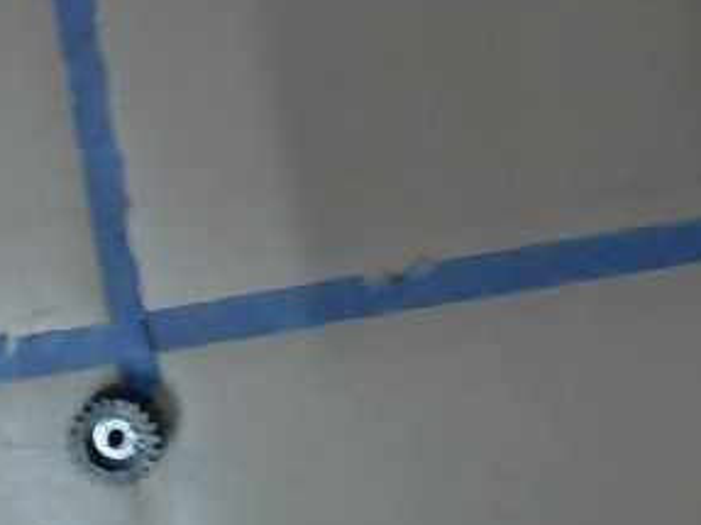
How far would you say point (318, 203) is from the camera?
0.26 m

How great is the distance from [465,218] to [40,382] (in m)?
0.10

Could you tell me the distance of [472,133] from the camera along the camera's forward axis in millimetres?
256

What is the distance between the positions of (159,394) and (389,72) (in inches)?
3.55

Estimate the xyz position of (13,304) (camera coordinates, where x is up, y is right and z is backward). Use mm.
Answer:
(-10, -78, -258)

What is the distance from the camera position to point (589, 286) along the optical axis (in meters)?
0.26

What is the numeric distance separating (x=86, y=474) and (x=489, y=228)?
0.358 feet

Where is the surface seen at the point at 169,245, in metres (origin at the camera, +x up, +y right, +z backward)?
(0.004, -0.041, -0.257)

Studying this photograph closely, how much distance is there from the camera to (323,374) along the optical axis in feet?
0.86

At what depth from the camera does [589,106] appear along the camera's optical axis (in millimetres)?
256

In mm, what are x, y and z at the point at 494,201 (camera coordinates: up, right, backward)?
(14, 32, -258)

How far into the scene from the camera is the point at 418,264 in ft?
0.85

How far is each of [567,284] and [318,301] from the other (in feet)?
0.18

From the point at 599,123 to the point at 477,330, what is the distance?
0.174 feet

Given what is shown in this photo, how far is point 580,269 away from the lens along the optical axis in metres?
0.26

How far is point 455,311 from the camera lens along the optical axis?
0.26 meters

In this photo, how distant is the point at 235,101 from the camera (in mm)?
253

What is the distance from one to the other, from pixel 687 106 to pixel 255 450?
0.403 ft
